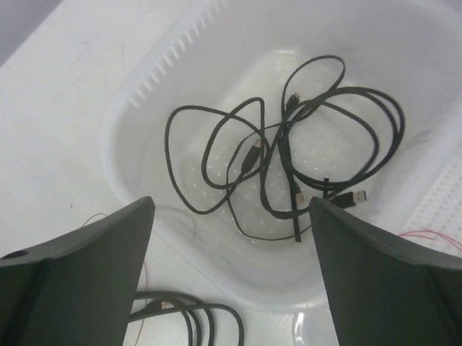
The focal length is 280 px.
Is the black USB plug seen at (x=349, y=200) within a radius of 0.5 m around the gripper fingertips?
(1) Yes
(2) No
(1) Yes
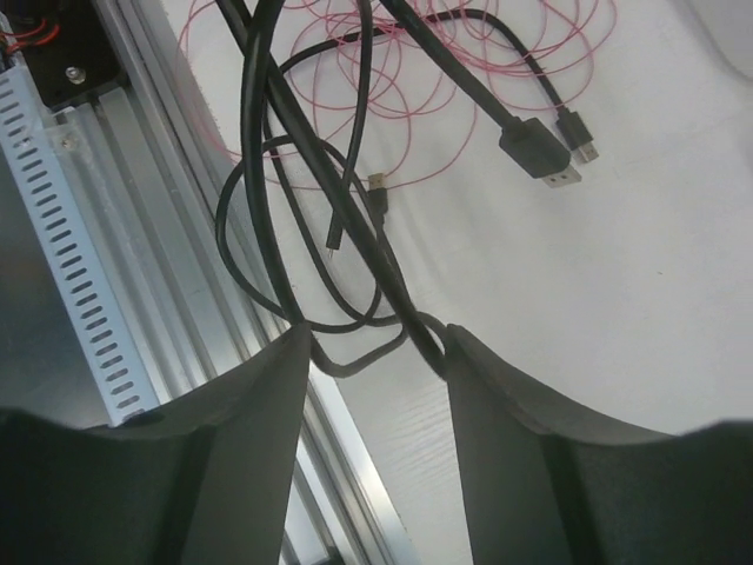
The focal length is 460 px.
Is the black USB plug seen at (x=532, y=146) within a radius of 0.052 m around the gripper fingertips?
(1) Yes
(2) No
(2) No
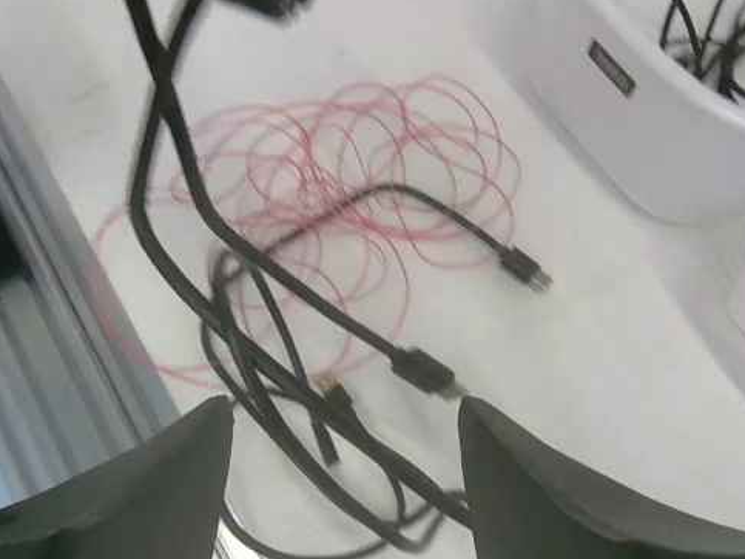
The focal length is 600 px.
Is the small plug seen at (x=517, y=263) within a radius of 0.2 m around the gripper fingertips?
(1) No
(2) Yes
(1) No
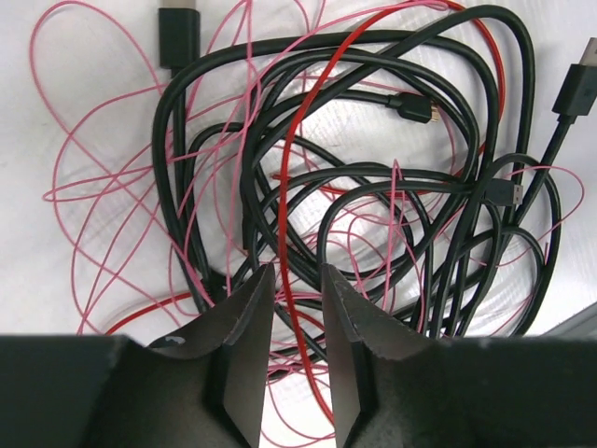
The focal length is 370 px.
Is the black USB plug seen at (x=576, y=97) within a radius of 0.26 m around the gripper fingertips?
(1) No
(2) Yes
(2) Yes
